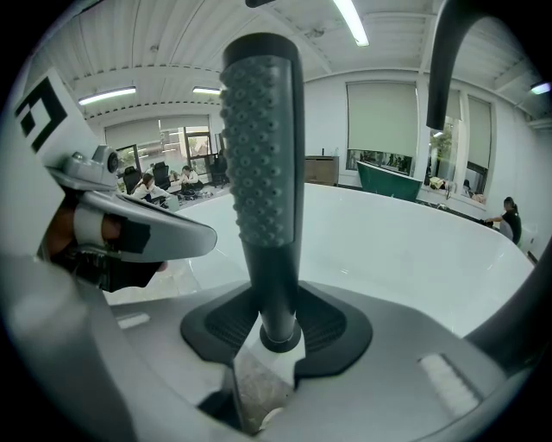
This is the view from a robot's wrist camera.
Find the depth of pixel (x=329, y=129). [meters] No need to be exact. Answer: Estimated at 2.58m.
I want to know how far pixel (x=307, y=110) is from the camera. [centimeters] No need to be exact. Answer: Its depth is about 264cm.
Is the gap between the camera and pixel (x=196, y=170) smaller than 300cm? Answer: Nope.
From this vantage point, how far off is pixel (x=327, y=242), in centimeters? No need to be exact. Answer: Pixel (x=327, y=242) sits about 69cm away.
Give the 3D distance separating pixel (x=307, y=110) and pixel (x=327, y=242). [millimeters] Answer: About 3408mm.
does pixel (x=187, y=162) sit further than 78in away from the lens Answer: Yep.
